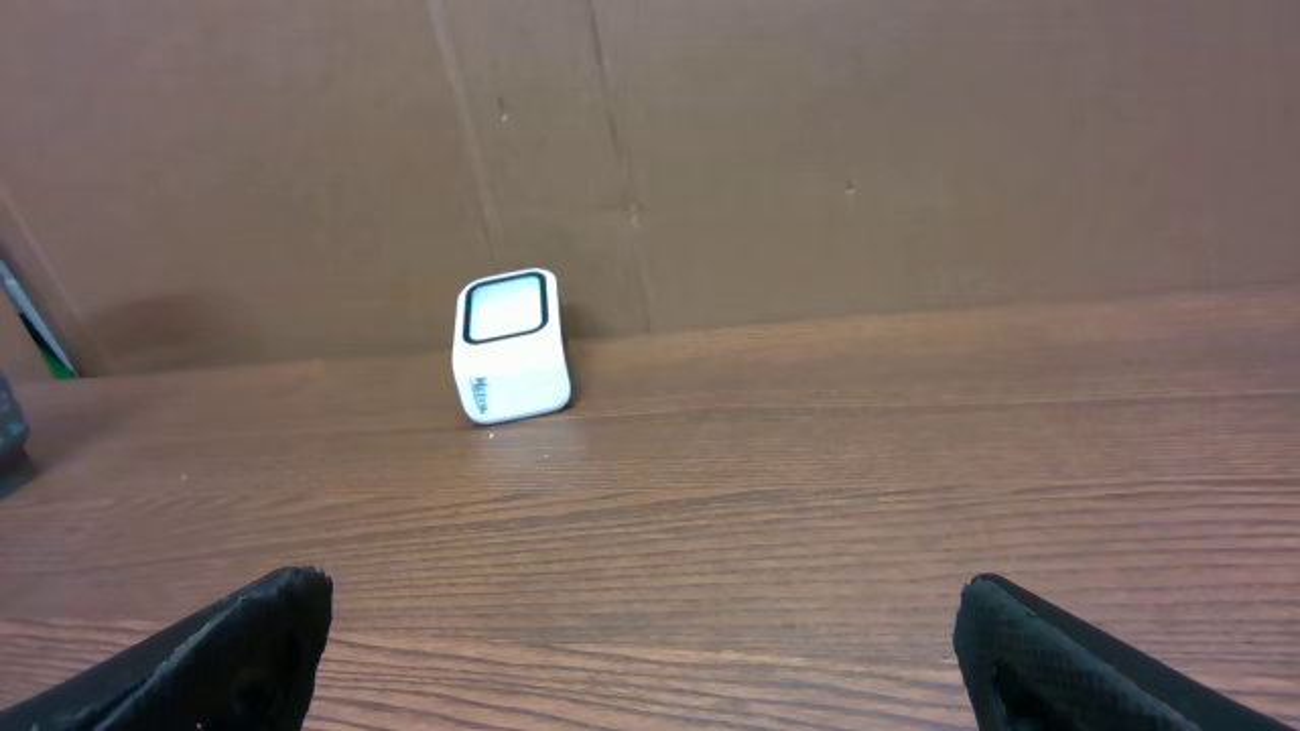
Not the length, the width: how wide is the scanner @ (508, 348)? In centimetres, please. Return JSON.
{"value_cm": 9.2}

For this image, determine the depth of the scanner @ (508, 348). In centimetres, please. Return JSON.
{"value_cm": 52.6}

